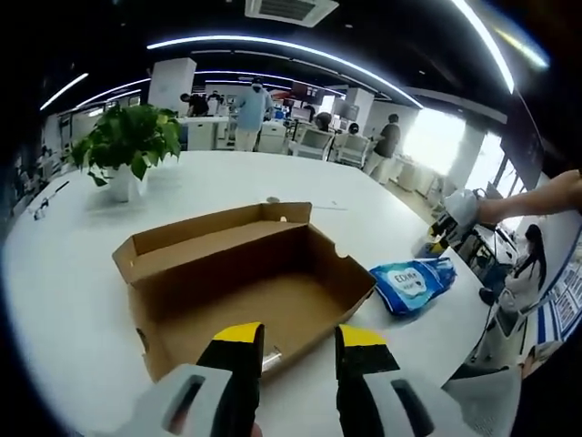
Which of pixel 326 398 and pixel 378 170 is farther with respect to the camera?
pixel 378 170

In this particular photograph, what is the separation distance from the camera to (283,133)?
266.0 cm

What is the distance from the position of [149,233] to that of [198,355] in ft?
0.751

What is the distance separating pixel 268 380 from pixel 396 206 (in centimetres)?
83.5

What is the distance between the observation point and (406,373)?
5.2cm

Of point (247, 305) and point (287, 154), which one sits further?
point (287, 154)

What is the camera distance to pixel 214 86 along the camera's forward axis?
4170mm

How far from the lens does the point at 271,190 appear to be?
609 millimetres

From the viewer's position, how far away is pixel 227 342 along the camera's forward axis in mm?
77

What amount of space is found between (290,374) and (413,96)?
5497 millimetres

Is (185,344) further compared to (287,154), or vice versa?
(287,154)

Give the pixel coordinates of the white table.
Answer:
(73, 273)

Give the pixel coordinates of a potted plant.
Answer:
[127,146]

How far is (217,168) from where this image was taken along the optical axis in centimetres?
68.3

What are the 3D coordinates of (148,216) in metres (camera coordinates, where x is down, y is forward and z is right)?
(-0.053, 0.376, -0.386)

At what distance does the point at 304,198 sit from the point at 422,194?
178.73 inches

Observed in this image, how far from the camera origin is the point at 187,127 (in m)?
2.316

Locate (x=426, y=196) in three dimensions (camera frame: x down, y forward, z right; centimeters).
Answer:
(-97.4, 380.4, 302.5)

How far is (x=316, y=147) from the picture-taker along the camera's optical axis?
2.323 metres

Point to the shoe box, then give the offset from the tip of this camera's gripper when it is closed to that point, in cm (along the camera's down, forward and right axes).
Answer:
[245, 282], offset (2.5, 17.7, -8.6)
